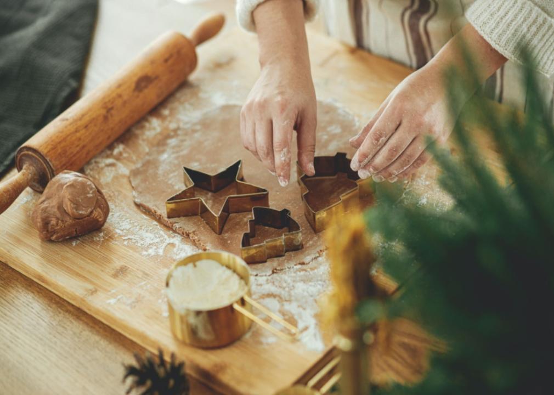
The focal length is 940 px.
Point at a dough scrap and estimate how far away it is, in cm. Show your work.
Location: (69, 208)
Opposite edges: (35, 226), (100, 190)
Size in pixels = √((100 - 35)² + (226 - 190)²) = 74 px
Physical size ≈ 6.7 cm
Distance from the camera = focal length × physical size / size in pixels = 940 × 6.7 / 74 = 85.1 cm
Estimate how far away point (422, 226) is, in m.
0.593
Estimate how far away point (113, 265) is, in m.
0.849
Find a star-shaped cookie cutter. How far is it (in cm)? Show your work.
Location: (215, 185)
Opposite edges: (165, 202), (266, 190)
Size in pixels = √((266 - 165)² + (202 - 190)²) = 102 px
Physical size ≈ 9.5 cm
Distance from the camera = focal length × physical size / size in pixels = 940 × 9.5 / 102 = 87.5 cm
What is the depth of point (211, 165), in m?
0.955
